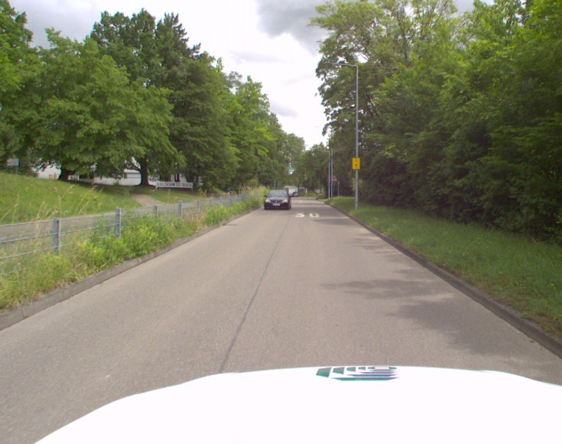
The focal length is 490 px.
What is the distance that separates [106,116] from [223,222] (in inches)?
806

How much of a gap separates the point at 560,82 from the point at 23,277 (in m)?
9.04

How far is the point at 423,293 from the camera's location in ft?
22.3

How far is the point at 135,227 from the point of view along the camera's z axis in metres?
10.9

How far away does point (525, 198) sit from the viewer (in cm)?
1043

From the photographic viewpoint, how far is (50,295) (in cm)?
703

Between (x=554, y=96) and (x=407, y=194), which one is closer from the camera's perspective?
(x=554, y=96)

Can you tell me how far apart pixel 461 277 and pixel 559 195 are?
5.96 meters

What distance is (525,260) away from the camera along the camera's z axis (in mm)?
6973

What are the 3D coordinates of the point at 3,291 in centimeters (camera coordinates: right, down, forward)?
(-318, 77, 641)

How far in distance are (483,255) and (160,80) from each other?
154ft

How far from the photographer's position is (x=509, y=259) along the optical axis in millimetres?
7193

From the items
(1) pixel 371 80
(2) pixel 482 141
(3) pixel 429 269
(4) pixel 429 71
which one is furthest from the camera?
(1) pixel 371 80

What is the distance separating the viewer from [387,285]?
737 centimetres

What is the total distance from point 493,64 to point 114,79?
98.8ft

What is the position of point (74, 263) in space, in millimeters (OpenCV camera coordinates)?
(-3053, 594, 8098)

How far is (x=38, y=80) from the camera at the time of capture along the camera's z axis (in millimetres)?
37140

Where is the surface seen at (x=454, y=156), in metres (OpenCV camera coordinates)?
(5.20, -1.90, 13.99)

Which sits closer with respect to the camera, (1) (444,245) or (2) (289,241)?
(1) (444,245)

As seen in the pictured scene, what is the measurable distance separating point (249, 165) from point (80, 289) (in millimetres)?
65765

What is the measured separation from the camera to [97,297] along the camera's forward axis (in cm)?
730

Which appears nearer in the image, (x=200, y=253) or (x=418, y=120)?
(x=200, y=253)

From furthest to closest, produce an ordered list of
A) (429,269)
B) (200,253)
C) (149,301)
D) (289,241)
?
1. (289,241)
2. (200,253)
3. (429,269)
4. (149,301)
